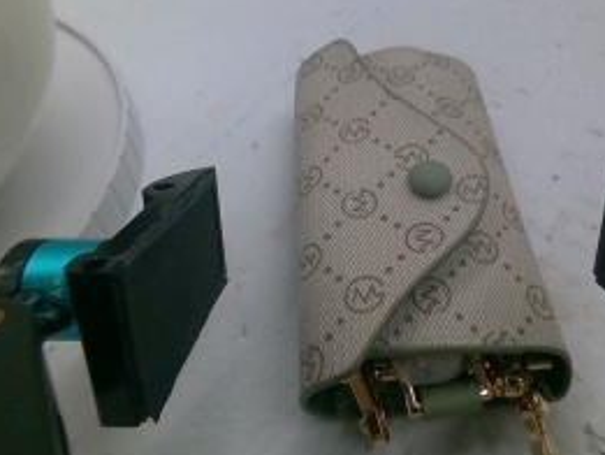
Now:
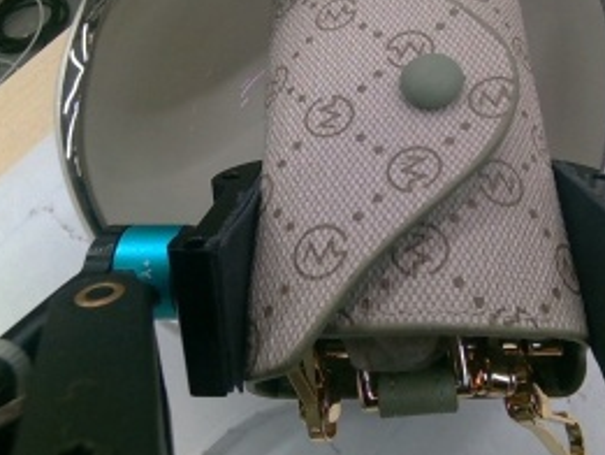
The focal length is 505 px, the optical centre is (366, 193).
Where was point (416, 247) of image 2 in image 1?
moved
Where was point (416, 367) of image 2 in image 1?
on the gripper
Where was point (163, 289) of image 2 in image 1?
on the gripper
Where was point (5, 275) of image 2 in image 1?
out of view
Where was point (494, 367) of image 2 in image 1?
on the gripper
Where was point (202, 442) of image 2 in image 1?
out of view
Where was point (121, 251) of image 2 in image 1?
on the gripper
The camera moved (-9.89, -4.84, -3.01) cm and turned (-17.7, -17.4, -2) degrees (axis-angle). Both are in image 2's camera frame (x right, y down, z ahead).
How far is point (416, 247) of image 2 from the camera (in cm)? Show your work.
Match in image 1: it moved, so can't triangulate
Estimated depth ≈ 7.0 cm
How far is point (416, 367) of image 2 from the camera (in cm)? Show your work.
Match in image 1: it moves with the camera, so can't triangulate
Estimated depth ≈ 7.2 cm
